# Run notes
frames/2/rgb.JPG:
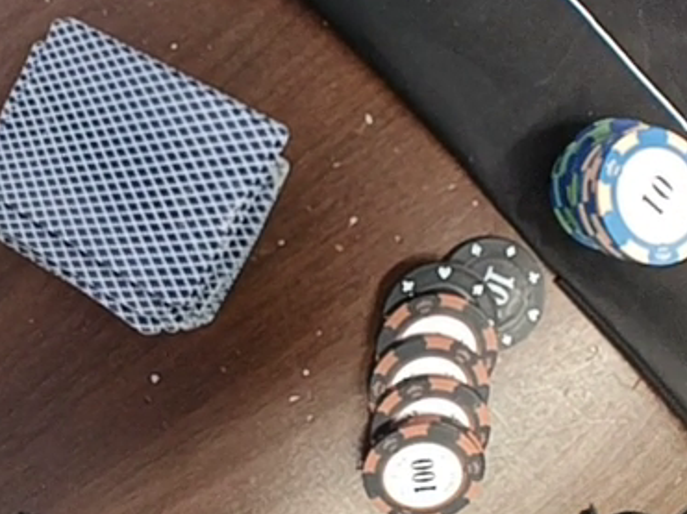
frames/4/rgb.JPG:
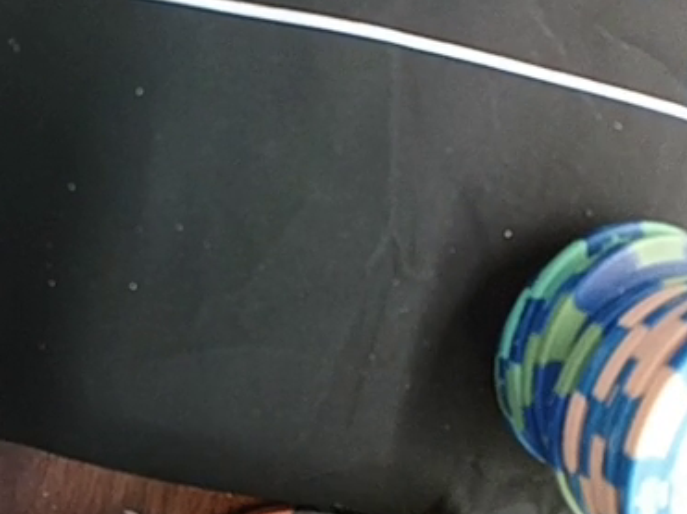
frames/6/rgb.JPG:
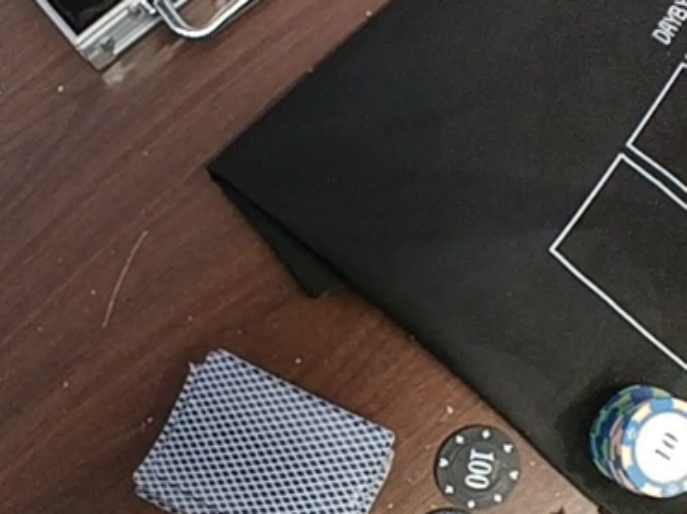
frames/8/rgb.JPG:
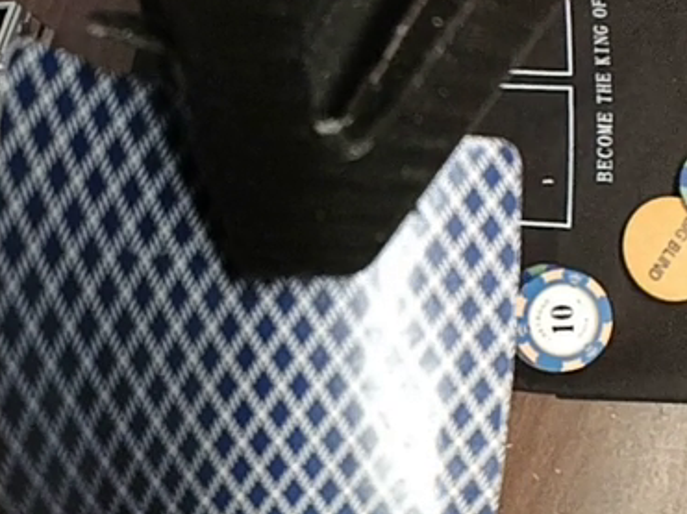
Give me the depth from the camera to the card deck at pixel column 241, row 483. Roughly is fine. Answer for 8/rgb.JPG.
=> about 54 millimeters
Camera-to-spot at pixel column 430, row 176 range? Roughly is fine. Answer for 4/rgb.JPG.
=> about 93 millimeters
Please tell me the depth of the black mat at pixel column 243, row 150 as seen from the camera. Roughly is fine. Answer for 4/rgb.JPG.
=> about 89 millimeters
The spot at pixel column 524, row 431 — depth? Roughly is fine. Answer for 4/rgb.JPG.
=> about 87 millimeters
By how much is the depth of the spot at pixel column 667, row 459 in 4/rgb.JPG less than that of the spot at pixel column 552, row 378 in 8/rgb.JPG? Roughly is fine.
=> 208 millimeters
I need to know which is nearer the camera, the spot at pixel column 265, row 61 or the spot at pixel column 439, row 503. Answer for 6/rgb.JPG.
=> the spot at pixel column 439, row 503
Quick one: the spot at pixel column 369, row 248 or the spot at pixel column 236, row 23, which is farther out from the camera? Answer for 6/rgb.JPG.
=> the spot at pixel column 236, row 23
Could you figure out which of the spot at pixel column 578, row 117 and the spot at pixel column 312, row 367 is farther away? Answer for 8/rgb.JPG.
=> the spot at pixel column 578, row 117
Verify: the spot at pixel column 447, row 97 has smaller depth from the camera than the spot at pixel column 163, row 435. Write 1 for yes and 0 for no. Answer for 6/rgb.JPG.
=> 0
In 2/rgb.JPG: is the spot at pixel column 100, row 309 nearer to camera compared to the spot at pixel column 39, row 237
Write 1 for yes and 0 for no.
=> 0
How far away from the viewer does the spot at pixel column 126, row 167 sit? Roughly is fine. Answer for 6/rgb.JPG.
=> about 329 millimeters
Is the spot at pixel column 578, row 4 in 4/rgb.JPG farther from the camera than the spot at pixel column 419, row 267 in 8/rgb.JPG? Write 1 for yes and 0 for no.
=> 1
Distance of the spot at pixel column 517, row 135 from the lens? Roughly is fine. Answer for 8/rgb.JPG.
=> about 288 millimeters
